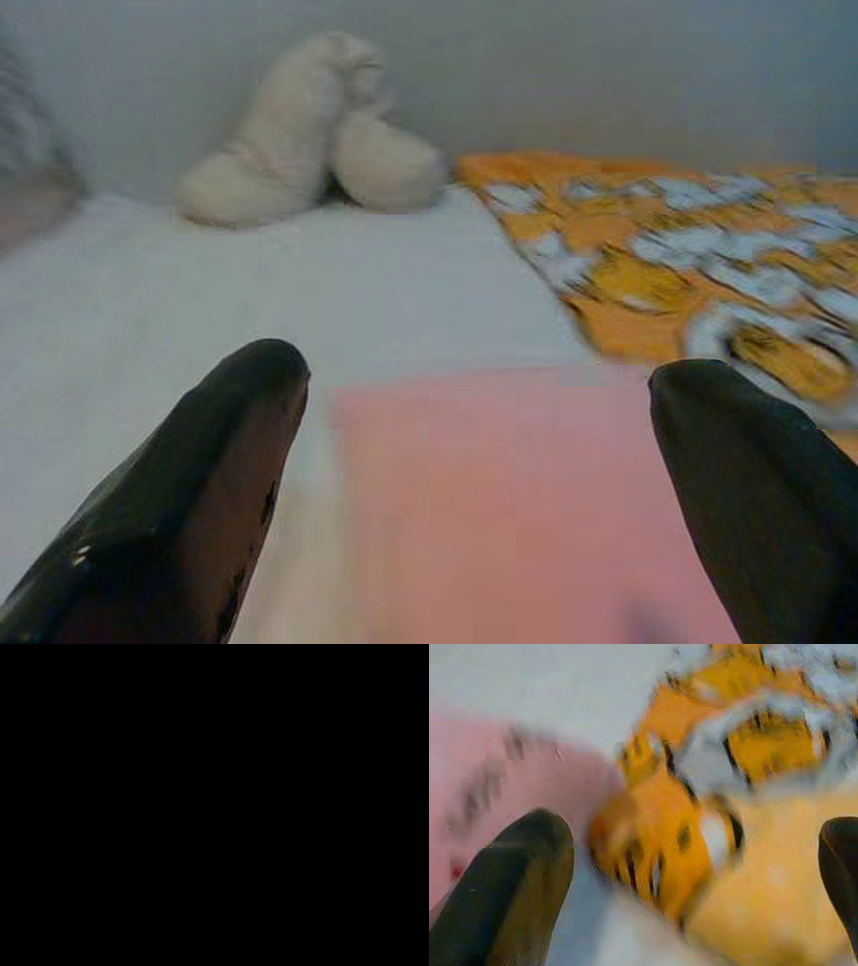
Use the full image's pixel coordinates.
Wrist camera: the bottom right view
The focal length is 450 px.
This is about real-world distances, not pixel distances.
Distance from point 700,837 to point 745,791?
Roughly 0.086m.
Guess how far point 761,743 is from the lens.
Depth: 0.406m.
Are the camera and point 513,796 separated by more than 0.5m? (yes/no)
no
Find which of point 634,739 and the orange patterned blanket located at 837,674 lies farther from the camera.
Probably the orange patterned blanket located at 837,674.
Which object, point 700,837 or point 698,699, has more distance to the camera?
The farther one is point 698,699.
